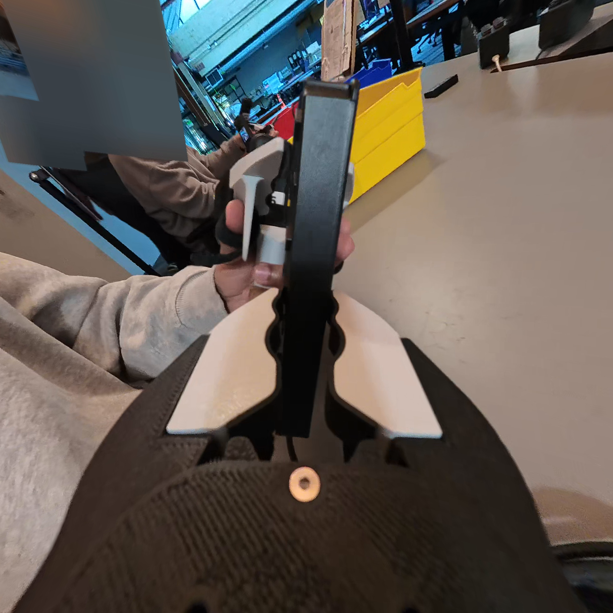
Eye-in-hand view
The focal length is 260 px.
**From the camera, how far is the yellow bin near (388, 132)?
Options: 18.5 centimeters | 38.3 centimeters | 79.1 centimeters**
38.3 centimeters

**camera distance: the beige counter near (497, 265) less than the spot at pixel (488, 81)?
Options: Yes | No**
Yes

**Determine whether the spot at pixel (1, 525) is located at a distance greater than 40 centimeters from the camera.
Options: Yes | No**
No

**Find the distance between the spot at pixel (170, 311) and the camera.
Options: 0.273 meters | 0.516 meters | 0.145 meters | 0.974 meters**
0.273 meters

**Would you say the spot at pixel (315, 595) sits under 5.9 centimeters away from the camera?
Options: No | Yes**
Yes

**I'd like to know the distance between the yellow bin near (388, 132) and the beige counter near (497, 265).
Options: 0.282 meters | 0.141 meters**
0.282 meters

